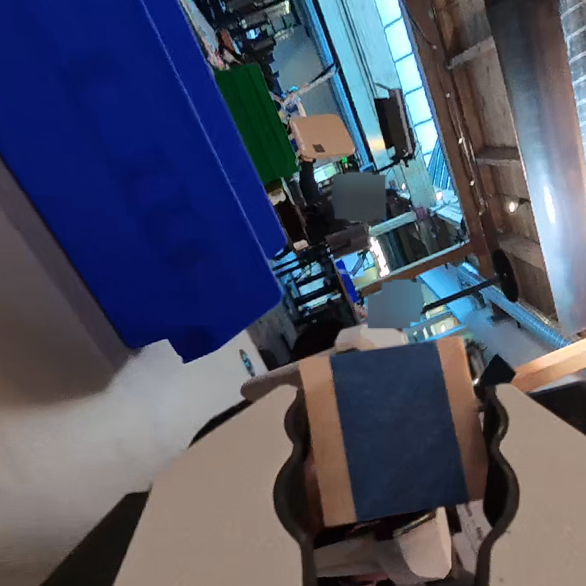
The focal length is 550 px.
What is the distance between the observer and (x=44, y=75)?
1.078 ft

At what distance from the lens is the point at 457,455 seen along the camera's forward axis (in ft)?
0.365

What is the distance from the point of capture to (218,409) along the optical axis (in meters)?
0.466

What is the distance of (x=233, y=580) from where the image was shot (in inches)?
2.80

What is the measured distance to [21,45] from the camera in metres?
0.326

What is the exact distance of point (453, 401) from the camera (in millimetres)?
115

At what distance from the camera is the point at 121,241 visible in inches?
13.57

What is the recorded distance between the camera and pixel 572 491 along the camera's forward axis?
79 mm

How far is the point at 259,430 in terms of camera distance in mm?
108
